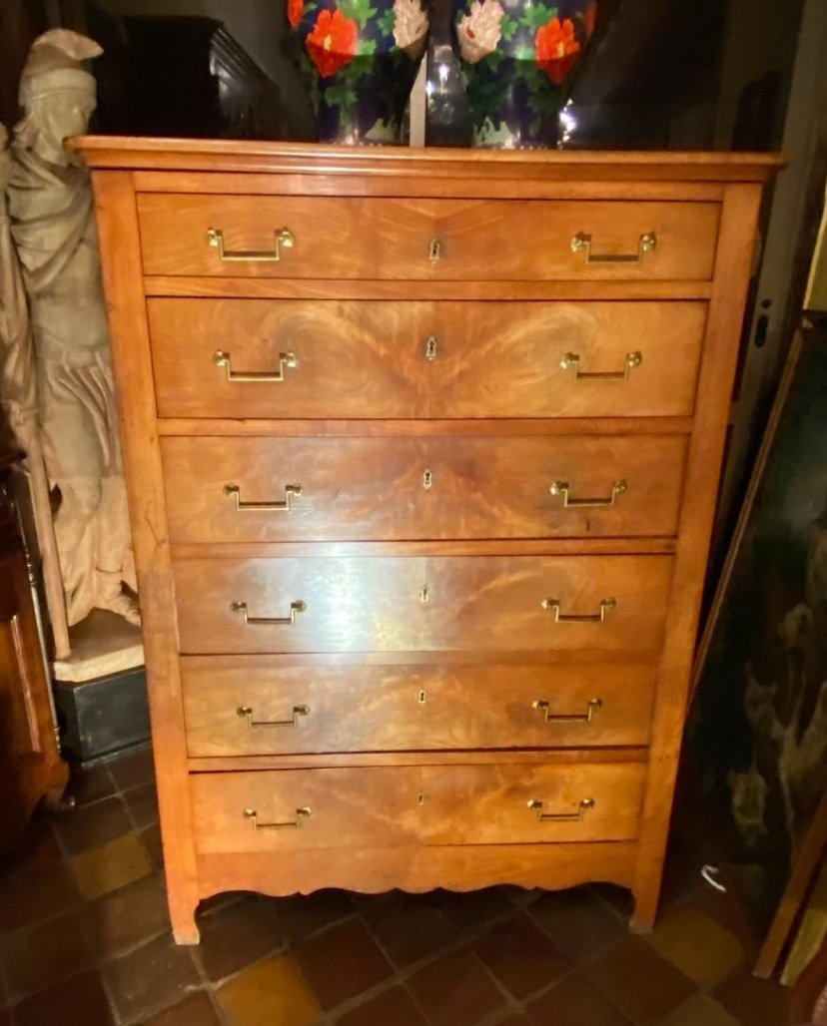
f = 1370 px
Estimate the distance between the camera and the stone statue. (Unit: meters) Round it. around 2.7 metres
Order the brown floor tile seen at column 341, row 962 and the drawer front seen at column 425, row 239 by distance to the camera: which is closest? the drawer front
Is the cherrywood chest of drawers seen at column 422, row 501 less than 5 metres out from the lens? yes
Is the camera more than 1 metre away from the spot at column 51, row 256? yes
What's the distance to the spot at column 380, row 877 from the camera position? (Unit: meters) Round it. around 2.5 metres
